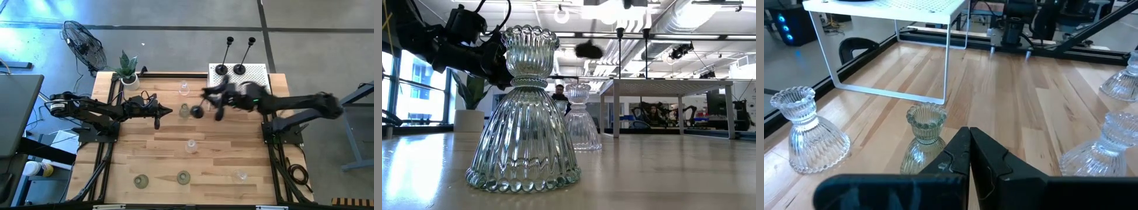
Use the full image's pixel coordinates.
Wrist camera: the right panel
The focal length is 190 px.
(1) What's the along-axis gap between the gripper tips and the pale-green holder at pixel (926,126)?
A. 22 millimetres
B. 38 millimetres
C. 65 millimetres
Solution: C
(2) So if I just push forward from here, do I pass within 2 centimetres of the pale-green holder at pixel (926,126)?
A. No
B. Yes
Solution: A
